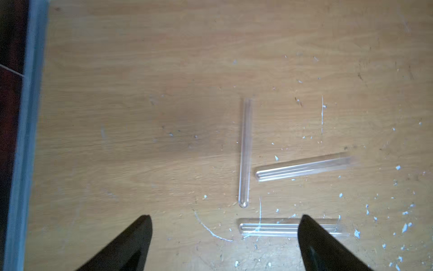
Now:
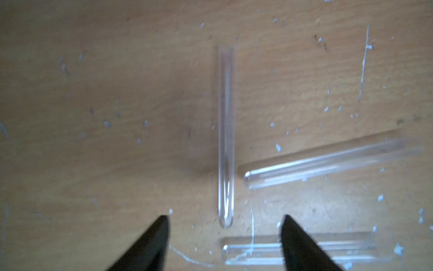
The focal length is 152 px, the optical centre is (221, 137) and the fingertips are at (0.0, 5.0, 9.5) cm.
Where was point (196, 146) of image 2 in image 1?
[226, 153]
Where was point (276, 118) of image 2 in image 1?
[275, 140]
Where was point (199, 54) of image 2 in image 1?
[232, 101]
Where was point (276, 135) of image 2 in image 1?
[275, 150]
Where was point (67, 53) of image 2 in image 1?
[155, 93]
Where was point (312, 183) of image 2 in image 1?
[298, 182]
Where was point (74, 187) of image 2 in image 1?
[140, 175]
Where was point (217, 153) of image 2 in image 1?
[239, 158]
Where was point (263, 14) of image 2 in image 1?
[267, 85]
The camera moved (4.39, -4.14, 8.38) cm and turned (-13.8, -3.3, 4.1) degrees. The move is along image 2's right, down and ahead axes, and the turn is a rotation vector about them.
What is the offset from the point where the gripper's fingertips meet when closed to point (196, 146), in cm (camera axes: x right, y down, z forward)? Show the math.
Match in image 1: (226, 153)
Lens distortion: small
Without the rotation = (226, 153) rotated by (13.8, 3.3, -4.1) degrees = (235, 115)
Parallax in x = 235 - 196 = 39 px
Pixels from centre = 235 - 221 = 14 px
Depth = (focal length · move right - pixels from centre · move ahead) / parallax = (152 · 4.39 - 14 · 8.38) / 39 = (667.28 - 117.32) / 39 = 549.96 / 39 = 14.1 cm
Right of the camera = (x - centre x) · depth / focal length = (196 - 221) · 14.1 / 152 = -2.3 cm
Down from the camera = (y - centre y) · depth / focal length = (146 - 137) · 14.1 / 152 = 0.8 cm
Offset = (right, down, depth) - fingertips = (-2.3, 0.8, 14.1) - (0.0, 5.0, 9.5) = (-2.3, -4.2, 4.6) cm
Would closing now pinch that exact spot? no
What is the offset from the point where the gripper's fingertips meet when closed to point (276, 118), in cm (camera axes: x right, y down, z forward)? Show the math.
Match in image 1: (275, 140)
Lens distortion: small, but non-square pixels can throw off triangulation
Depth by eye ≈ 14.0 cm
Right of the camera ≈ 5.0 cm
Down from the camera ≈ -1.6 cm
Offset = (right, down, depth) - fingertips = (5.0, -1.6, 14.0) - (0.0, 5.0, 9.5) = (5.0, -6.6, 4.5) cm
Would closing now pinch that exact spot? no
